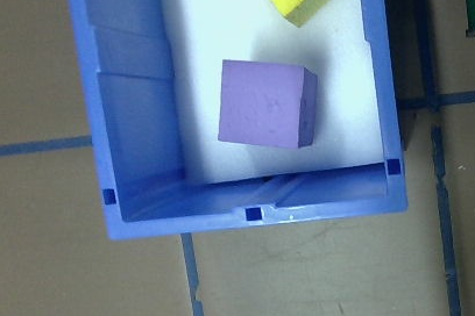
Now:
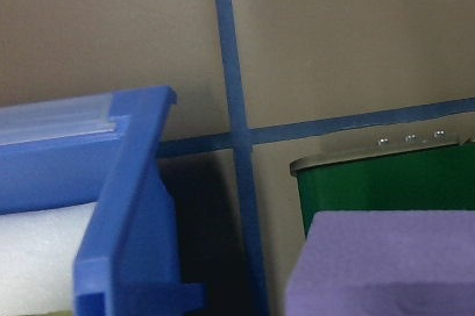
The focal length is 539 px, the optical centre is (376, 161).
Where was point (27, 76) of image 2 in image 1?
out of view
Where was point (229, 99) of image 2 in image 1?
out of view
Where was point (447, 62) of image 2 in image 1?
out of view
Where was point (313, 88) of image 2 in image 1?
out of view
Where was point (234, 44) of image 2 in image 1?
out of view
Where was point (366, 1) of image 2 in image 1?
out of view
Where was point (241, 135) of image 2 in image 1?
out of view
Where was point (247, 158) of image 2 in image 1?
out of view
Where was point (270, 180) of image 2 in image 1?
out of view
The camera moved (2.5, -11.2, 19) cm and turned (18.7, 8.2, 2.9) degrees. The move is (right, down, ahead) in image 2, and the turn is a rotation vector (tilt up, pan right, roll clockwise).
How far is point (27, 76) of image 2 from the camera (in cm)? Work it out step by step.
Same point in image 1: out of view, so can't triangulate
Depth ≈ 32.1 cm
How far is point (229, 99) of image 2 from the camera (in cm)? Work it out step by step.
Same point in image 1: out of view, so can't triangulate
Depth ≈ 32.7 cm
